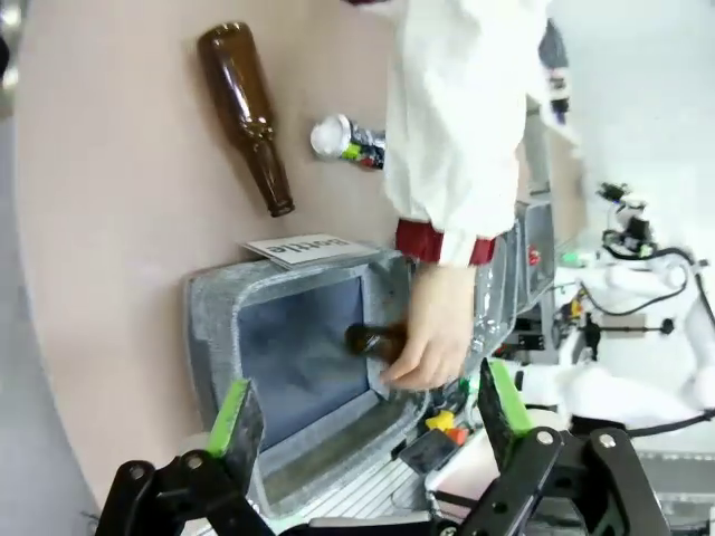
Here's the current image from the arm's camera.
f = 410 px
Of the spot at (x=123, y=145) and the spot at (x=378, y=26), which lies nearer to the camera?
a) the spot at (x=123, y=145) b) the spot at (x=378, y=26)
a
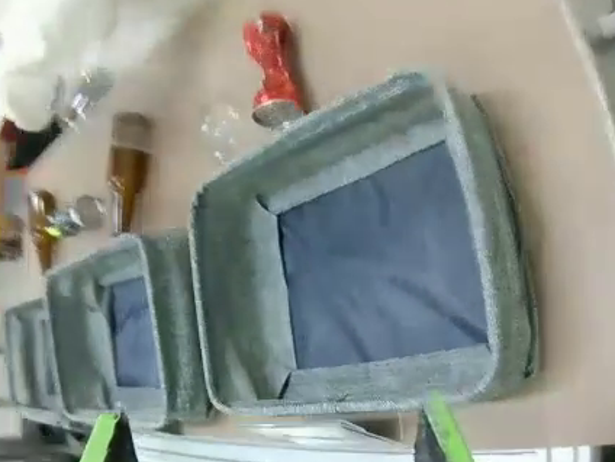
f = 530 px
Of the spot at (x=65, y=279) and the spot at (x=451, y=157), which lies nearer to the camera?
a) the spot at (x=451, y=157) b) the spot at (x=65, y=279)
a
